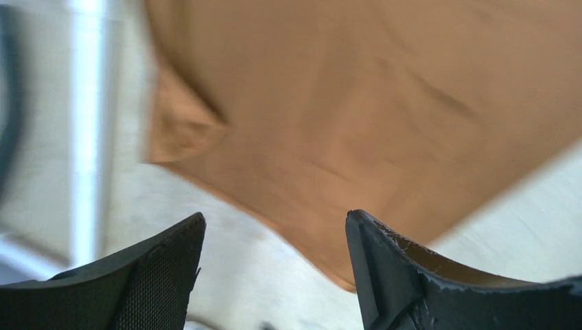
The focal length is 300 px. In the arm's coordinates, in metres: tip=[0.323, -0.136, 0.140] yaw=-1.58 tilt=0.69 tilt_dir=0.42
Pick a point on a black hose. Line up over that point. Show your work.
Black hose: at (11, 139)
Spot straight below the gripper: (333, 166)
Error right in the picture ≈ -0.403 m
Error up in the picture ≈ 0.011 m
Picture right, in the arm's axes = (cos(yaw), sin(yaw)) = (cos(-1.58), sin(-1.58)) = (-0.009, -1.000)
Picture up, in the arm's axes = (-sin(yaw), cos(yaw)) = (1.000, -0.009)
Move = error right × picture right + error up × picture up = -0.403 × (-0.009, -1.000) + 0.011 × (1.000, -0.009) = (0.015, 0.403) m
Target = tip + move = (0.323, -0.136) + (0.015, 0.403) = (0.338, 0.267) m
Distance to move = √(0.015² + 0.403²) = 0.403 m
Lined up to begin with (within 0.02 m)? 0.403 ≥ 0.02, so no
